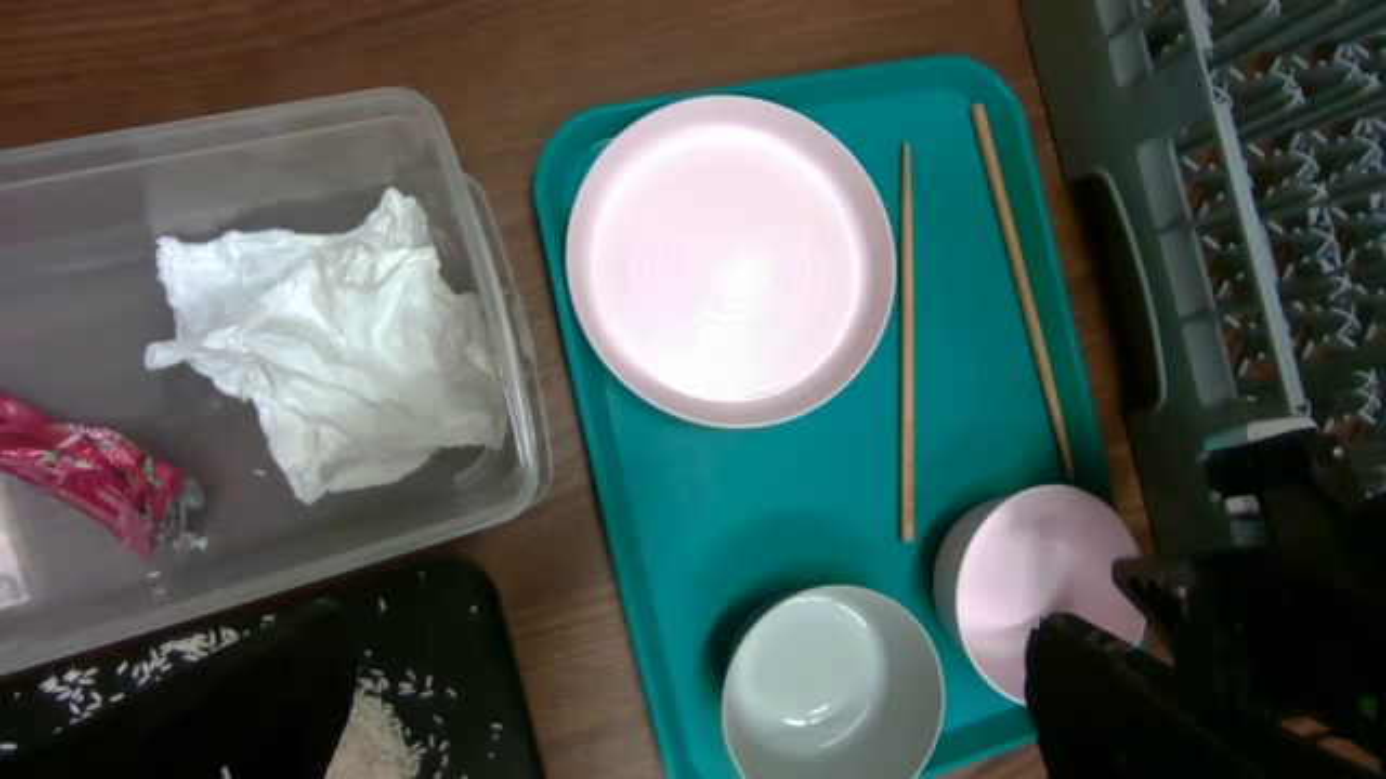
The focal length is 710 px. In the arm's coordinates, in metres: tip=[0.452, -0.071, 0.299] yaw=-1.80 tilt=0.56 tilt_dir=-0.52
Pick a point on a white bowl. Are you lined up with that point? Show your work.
White bowl: at (834, 674)
Where the gripper would land: (592, 493)
Offset right in the picture ≈ 0.140 m
Offset up in the picture ≈ -0.101 m
Picture right, in the arm's axes = (cos(yaw), sin(yaw)) = (cos(-1.80), sin(-1.80)) = (-0.227, -0.974)
Picture up, in the arm's axes = (-sin(yaw), cos(yaw)) = (0.974, -0.227)
Move = offset right * picture right + offset up * picture up = 0.140 * (-0.227, -0.974) + (-0.101) * (0.974, -0.227) = (-0.130, -0.113) m
Target = tip + move = (0.452, -0.071) + (-0.130, -0.113) = (0.322, -0.184) m
Distance to move = sqrt((-0.130)^2 + (-0.113)^2) = 0.172 m
Lined up (within 0.02 m)? 0.172 >= 0.02, so no
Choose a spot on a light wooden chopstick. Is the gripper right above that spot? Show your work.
Light wooden chopstick: at (979, 109)
Where the gripper would land: (592, 493)
Offset right in the picture ≈ 0.235 m
Offset up in the picture ≈ 0.242 m
Picture right, in the arm's axes = (cos(yaw), sin(yaw)) = (cos(-1.80), sin(-1.80)) = (-0.227, -0.974)
Picture up, in the arm's axes = (-sin(yaw), cos(yaw)) = (0.974, -0.227)
Move = offset right * picture right + offset up * picture up = 0.235 * (-0.227, -0.974) + 0.242 * (0.974, -0.227) = (0.182, -0.284) m
Target = tip + move = (0.452, -0.071) + (0.182, -0.284) = (0.634, -0.355) m
Distance to move = sqrt(0.182^2 + (-0.284)^2) = 0.337 m
Lined up (within 0.02 m)? 0.337 >= 0.02, so no
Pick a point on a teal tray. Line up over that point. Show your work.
Teal tray: at (748, 511)
Where the gripper would land: (592, 493)
Offset right in the picture ≈ 0.089 m
Offset up in the picture ≈ -0.009 m
Picture right, in the arm's axes = (cos(yaw), sin(yaw)) = (cos(-1.80), sin(-1.80)) = (-0.227, -0.974)
Picture up, in the arm's axes = (-sin(yaw), cos(yaw)) = (0.974, -0.227)
Move = offset right * picture right + offset up * picture up = 0.089 * (-0.227, -0.974) + (-0.009) * (0.974, -0.227) = (-0.029, -0.085) m
Target = tip + move = (0.452, -0.071) + (-0.029, -0.085) = (0.423, -0.156) m
Distance to move = sqrt((-0.029)^2 + (-0.085)^2) = 0.090 m
Lined up to begin with (within 0.02 m)? 0.090 >= 0.02, so no
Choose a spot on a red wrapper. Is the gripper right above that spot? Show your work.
Red wrapper: at (79, 461)
Where the gripper would land: (592, 493)
Offset right in the picture ≈ -0.238 m
Offset up in the picture ≈ 0.016 m
Picture right, in the arm's axes = (cos(yaw), sin(yaw)) = (cos(-1.80), sin(-1.80)) = (-0.227, -0.974)
Picture up, in the arm's axes = (-sin(yaw), cos(yaw)) = (0.974, -0.227)
Move = offset right * picture right + offset up * picture up = -0.238 * (-0.227, -0.974) + 0.016 * (0.974, -0.227) = (0.070, 0.228) m
Target = tip + move = (0.452, -0.071) + (0.070, 0.228) = (0.522, 0.157) m
Distance to move = sqrt(0.070^2 + 0.228^2) = 0.239 m
Lined up (within 0.02 m)? 0.239 >= 0.02, so no
